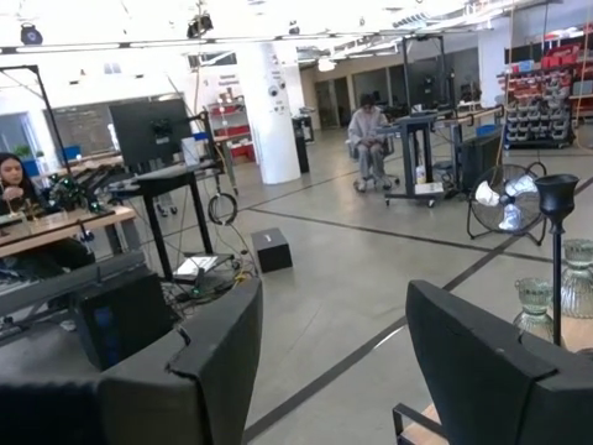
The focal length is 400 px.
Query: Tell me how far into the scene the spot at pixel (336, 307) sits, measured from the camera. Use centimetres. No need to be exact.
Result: 262 centimetres
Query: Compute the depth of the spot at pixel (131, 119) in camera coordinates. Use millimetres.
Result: 2862 millimetres
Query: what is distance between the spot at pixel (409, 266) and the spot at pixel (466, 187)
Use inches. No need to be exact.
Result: 64 inches
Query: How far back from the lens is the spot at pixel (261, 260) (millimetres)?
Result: 3372 millimetres
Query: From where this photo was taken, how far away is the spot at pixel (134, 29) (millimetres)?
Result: 4755 millimetres
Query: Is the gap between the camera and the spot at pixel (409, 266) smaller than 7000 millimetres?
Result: Yes
